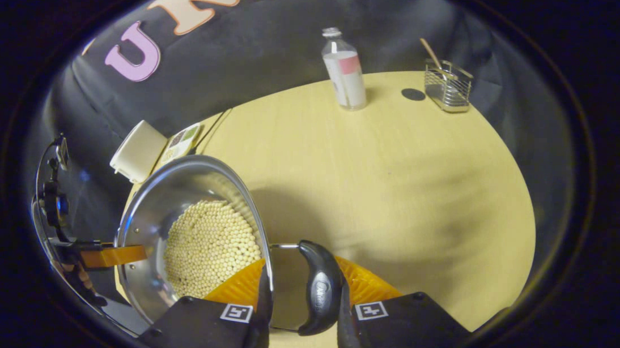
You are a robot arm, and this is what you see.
| the spot at pixel (x=369, y=170) distance from viewpoint | 10.0 inches |
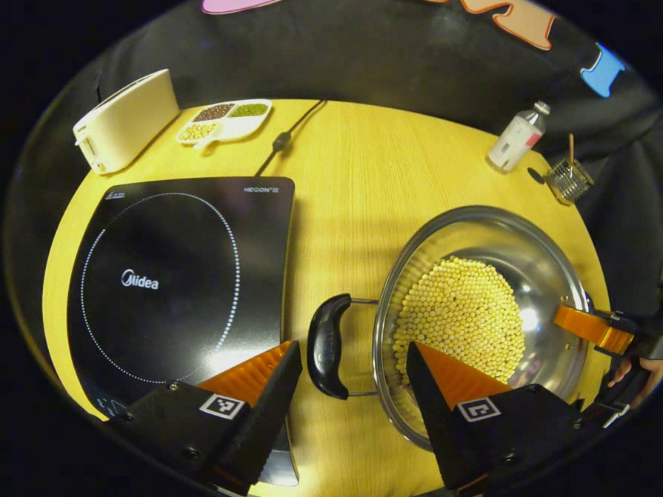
| the spot at pixel (x=335, y=349) distance from viewpoint | 5.0 inches |
